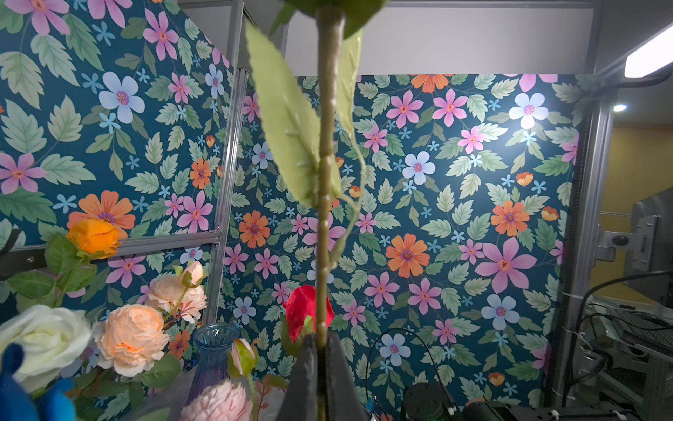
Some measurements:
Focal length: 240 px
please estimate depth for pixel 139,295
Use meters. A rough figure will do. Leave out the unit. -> 0.59
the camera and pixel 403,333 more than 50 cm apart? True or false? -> true
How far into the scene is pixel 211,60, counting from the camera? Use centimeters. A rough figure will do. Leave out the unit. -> 70
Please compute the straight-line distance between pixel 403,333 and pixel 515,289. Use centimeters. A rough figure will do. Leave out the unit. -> 32
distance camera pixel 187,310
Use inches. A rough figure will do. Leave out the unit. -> 12
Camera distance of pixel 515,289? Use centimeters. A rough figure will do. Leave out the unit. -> 62
